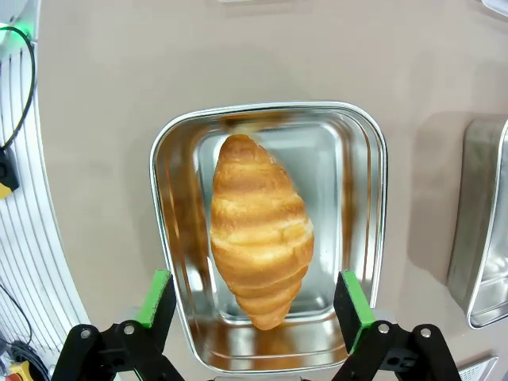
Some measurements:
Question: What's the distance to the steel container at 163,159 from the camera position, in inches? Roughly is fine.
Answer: Close to 6 inches.

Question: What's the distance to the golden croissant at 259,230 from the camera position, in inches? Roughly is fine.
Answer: Close to 7 inches.

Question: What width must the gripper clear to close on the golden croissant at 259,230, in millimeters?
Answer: My estimate is 66 millimeters.

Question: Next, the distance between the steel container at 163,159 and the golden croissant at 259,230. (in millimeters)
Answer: Just about 69 millimeters.

